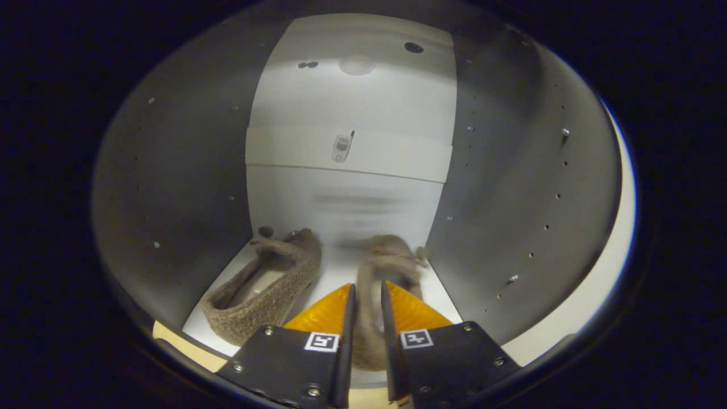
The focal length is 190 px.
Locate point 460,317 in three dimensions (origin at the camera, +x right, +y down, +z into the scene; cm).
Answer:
(12.2, 16.0, 18.5)

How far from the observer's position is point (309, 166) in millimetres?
267

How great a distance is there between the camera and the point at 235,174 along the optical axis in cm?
22.9

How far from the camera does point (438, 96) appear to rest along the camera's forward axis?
233 millimetres

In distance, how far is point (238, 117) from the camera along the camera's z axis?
19.4 centimetres

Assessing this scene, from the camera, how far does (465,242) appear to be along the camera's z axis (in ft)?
0.724

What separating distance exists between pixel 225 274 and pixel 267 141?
0.783 feet

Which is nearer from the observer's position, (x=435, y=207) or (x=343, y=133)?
(x=343, y=133)

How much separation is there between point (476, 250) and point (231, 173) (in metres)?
0.357

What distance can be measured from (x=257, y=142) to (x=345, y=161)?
15.2cm

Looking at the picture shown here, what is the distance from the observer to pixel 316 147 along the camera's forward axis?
0.838ft

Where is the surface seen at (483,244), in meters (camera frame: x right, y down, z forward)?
(0.133, 0.043, 0.184)

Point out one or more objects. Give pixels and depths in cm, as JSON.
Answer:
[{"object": "shoe cabinet", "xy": [510, 170], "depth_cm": 14.6}]

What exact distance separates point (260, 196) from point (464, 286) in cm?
34.8

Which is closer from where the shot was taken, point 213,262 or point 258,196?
point 213,262

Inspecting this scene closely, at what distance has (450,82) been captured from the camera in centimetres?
21.9

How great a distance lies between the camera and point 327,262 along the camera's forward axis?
280 millimetres
